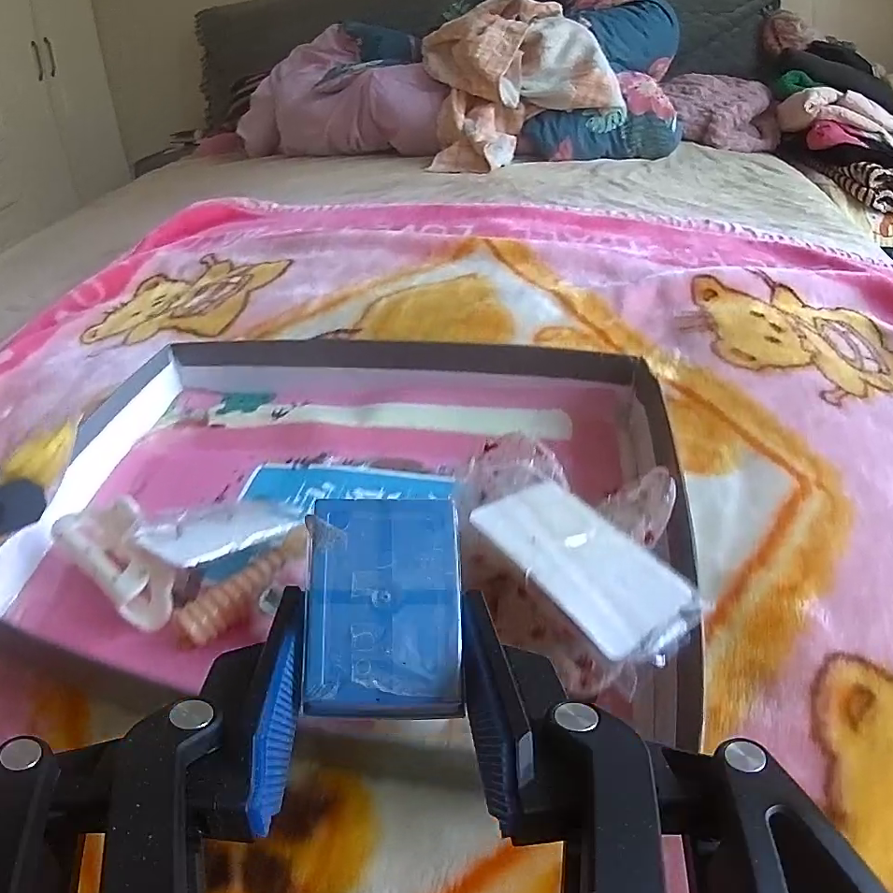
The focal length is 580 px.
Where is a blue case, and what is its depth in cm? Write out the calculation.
Location: (384, 561)
Endpoints: (306, 607), (460, 609)
Size in the image = √((460 - 306)² + (609 - 607)²) = 154 px
Real size ≈ 2.8 cm
Distance from the camera = focal length × real size / size in the image = 580 × 2.8 / 154 = 10.5 cm
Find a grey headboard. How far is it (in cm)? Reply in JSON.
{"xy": [275, 17], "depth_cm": 165.9}
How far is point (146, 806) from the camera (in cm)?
5.4
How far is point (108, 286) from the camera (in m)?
0.603
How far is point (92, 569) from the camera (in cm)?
22.2
